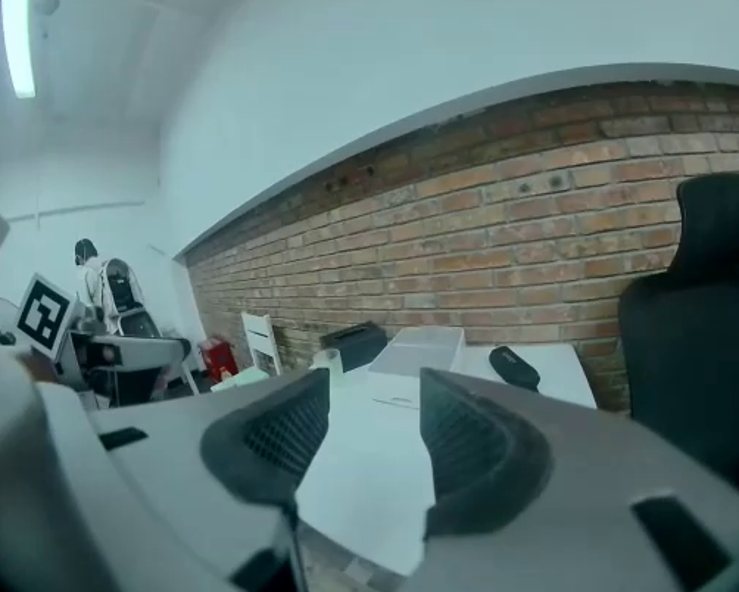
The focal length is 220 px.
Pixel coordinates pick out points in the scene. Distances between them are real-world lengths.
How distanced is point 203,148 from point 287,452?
164.4cm

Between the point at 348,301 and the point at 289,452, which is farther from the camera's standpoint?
the point at 348,301

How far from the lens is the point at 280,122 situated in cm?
62.8

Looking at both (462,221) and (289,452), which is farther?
(462,221)

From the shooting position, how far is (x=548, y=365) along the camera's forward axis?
46.7cm

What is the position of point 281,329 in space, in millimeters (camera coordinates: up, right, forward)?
(-193, -490, 1216)

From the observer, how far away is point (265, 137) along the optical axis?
2.256ft

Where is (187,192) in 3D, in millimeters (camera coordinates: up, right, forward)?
(718, -1358, 1266)

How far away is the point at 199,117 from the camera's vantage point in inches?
38.04

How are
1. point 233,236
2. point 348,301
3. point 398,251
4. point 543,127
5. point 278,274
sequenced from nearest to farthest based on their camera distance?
point 543,127 → point 398,251 → point 348,301 → point 278,274 → point 233,236

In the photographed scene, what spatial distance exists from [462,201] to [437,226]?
102mm

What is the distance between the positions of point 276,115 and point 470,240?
32.23 inches

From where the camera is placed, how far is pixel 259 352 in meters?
1.322

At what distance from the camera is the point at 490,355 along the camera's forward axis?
21.03 inches

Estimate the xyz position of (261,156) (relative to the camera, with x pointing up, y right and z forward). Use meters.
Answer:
(0.538, -0.437, 0.727)

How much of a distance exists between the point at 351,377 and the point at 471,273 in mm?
470

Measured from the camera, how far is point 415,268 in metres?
0.692

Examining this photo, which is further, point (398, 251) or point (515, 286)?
point (398, 251)

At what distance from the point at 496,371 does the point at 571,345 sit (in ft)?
0.855

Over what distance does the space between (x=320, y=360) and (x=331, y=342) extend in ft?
0.286

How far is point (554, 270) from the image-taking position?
1.576 feet

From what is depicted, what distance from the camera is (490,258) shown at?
56.2cm

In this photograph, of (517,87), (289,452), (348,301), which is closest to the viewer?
(289,452)
